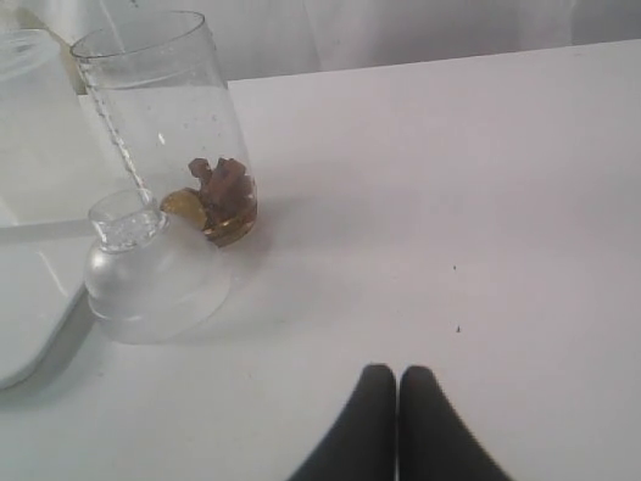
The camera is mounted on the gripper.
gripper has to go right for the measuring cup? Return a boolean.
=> false
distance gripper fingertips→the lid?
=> About 29.6 cm straight-line.
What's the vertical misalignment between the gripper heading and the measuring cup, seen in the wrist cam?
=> The measuring cup is 3.2 cm up.
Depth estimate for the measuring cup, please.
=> About 38.8 cm from the camera.
